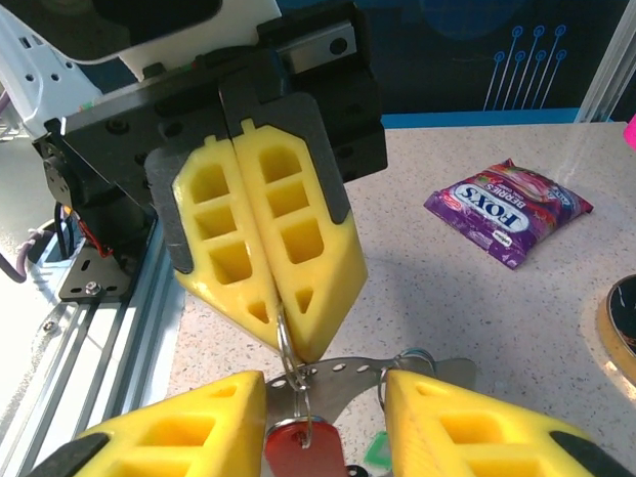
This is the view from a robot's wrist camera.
How far is it from the green tag at <375, 447> over to the red tag at <303, 447>?
=> Around 0.215 m, point to point.
Is the spot at <210, 263> more in the foreground than the spot at <408, 404>? (Y/N)
=> N
Is the spot at <434, 132> more in the foreground than the spot at <169, 110>? (Y/N)
=> N
Which is farther out, the spot at <368, 85> or the green tag at <375, 447>?
=> It's the green tag at <375, 447>.
which one closer to camera, the spot at <564, 203> or the red tag at <303, 447>?
=> The red tag at <303, 447> is nearer the lens.
Let me know the depth of the spot at <129, 408>.
=> That's 0.329 m.
